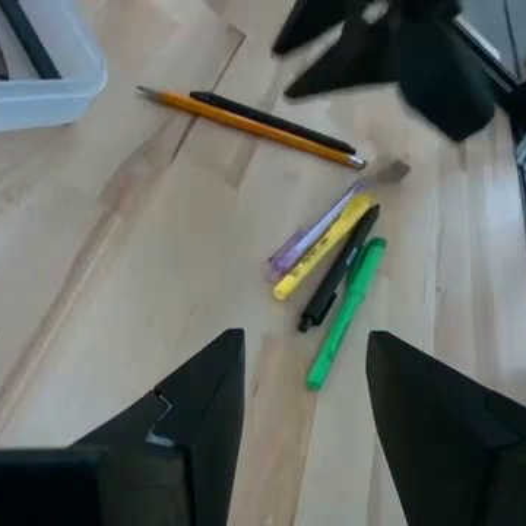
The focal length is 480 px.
> Counting items across the picture from one side, which side, left or right, should you count from for the orange pencil at (174, 100) to be counted before the yellow marker at (363, 202)?
left
> If the photo were rotated 90 degrees counterclockwise, would the yellow marker at (363, 202) appear above or below the orange pencil at (174, 100)?
above
> Scanning upward from the bottom edge of the image, which of the yellow marker at (363, 202) or the black pen at (323, 298) do you hit last?
the yellow marker
